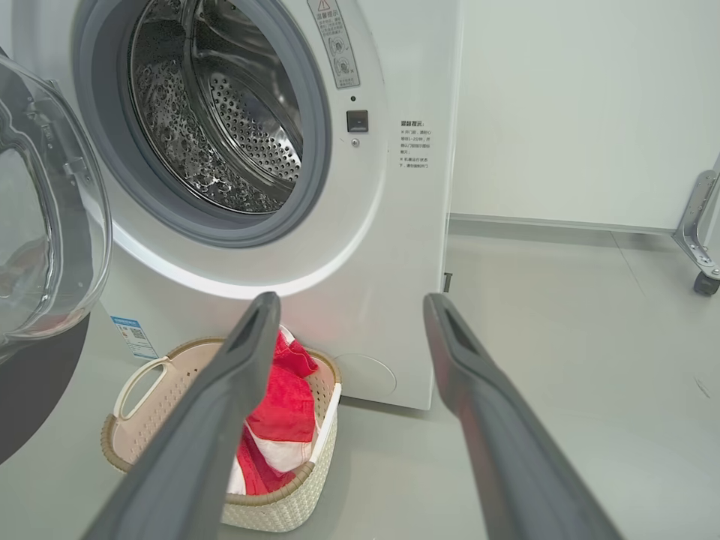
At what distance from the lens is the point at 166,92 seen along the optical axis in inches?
23.66

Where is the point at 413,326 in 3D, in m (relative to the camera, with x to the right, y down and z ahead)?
(0.063, 0.070, 0.459)

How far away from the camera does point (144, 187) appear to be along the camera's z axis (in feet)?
1.463

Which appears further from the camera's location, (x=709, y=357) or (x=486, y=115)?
(x=486, y=115)

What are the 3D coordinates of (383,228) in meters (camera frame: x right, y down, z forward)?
(0.023, -0.043, 0.388)

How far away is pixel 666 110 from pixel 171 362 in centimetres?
103.4

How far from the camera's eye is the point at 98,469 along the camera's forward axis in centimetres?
50.6

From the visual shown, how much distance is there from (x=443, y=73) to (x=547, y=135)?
661mm

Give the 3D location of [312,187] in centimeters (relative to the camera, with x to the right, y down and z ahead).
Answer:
(-5.2, -8.8, 39.1)

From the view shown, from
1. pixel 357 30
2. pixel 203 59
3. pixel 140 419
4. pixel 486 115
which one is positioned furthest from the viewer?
pixel 486 115

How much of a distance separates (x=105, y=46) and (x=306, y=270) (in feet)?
1.059

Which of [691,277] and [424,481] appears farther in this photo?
[691,277]

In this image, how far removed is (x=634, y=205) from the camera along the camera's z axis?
0.895 metres

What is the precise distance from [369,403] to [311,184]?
1.209 ft

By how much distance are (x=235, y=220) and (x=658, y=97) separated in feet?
2.816

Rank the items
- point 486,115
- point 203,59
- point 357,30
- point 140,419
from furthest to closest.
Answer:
point 486,115 → point 203,59 → point 140,419 → point 357,30

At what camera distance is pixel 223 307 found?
508 mm

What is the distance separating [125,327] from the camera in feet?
1.960

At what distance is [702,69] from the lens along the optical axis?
28.22 inches

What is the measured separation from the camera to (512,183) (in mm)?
919

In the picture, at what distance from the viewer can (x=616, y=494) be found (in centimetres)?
47.9

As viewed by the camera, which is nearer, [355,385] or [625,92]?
[355,385]

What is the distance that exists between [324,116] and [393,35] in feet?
0.306
